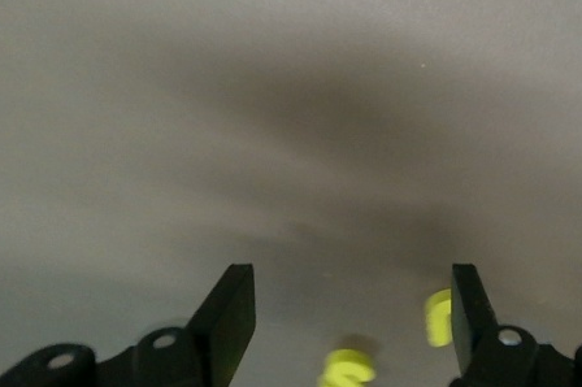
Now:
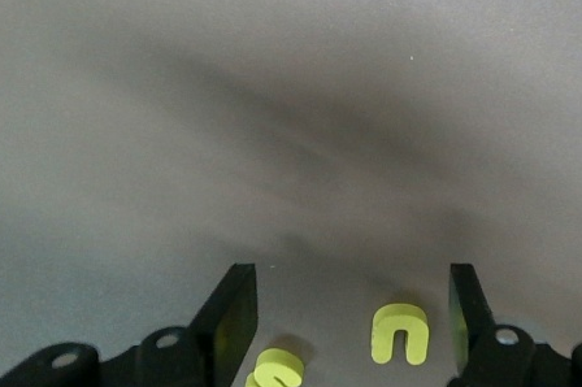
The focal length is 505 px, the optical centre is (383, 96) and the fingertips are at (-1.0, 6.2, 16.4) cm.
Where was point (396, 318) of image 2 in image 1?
[446, 303]
